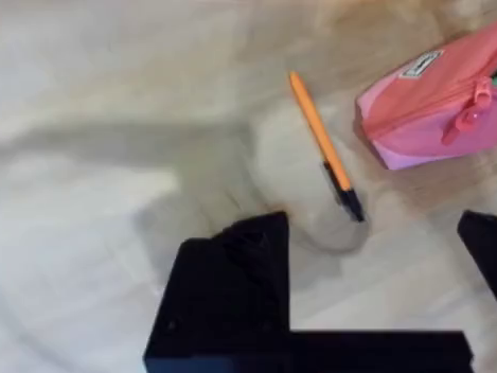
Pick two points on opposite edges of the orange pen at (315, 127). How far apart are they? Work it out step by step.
True span ≈ 14.6 cm
Edges: (290, 72), (359, 221)
Apparent span = sqrt((359 - 290)^2 + (221 - 72)^2) = 164 px
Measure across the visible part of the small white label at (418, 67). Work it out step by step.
True span ≈ 3.9 cm
Edges: (404, 77), (441, 51)
Apparent span = sqrt((441 - 404)^2 + (77 - 51)^2) = 45 px
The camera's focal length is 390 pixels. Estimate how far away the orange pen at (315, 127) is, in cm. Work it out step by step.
Distance = focal length * true span / apparent span = 390 * 14.6 / 164 = 34.7 cm
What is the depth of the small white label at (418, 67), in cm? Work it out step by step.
Distance = focal length * true span / apparent span = 390 * 3.9 / 45 = 33.8 cm
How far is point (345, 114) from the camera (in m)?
0.353
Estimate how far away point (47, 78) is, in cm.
27.7
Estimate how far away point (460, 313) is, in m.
0.402
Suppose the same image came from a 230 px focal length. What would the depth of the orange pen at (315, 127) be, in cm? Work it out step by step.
Distance = focal length * true span / apparent span = 230 * 14.6 / 164 = 20.5 cm
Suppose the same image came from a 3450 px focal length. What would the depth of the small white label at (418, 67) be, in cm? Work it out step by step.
Distance = focal length * true span / apparent span = 3450 * 3.9 / 45 = 299.0 cm
